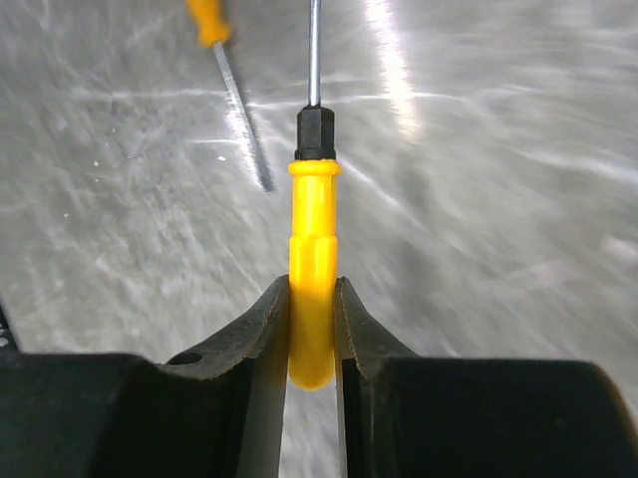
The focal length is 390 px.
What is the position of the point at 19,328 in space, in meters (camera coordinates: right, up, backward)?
(-0.233, -0.069, -0.293)

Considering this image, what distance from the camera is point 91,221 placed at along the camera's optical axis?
0.269 metres

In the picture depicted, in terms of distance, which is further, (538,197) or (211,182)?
(211,182)

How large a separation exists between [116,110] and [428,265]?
0.224 metres

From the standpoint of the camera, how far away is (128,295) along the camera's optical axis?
27.4 centimetres

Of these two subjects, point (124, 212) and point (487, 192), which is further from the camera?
point (124, 212)

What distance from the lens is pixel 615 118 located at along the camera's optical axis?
212 millimetres

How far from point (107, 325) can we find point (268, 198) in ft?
0.506

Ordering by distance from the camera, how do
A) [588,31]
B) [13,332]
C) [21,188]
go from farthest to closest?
[13,332] → [21,188] → [588,31]

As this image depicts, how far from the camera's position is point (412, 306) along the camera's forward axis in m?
0.245

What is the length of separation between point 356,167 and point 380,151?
0.017 metres

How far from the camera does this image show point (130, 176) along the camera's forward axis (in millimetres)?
259

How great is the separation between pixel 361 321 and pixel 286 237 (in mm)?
158

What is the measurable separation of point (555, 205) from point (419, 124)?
0.091 meters

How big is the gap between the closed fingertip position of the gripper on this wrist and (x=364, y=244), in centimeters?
9.9

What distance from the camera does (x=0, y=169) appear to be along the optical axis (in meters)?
0.273

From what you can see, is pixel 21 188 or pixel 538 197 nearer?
pixel 538 197

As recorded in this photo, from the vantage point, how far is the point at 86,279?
277 millimetres

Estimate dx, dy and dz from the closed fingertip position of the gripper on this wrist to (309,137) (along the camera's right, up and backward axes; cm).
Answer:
(0.0, 5.1, 1.9)

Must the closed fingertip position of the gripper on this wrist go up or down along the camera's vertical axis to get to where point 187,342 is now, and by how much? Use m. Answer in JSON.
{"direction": "down", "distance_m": 0.055}

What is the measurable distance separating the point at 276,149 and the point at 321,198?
121 mm

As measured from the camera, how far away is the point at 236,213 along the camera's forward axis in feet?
0.829

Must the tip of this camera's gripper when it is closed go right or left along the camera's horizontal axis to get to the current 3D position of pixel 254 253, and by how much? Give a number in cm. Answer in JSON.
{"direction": "left", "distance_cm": 4.2}

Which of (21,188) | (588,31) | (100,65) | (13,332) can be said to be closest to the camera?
(588,31)

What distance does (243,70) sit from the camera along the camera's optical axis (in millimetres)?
237

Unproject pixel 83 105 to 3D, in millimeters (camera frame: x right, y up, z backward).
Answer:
(-161, 87, -256)

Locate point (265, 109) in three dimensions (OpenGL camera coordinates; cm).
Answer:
(-3.7, 7.8, -23.9)
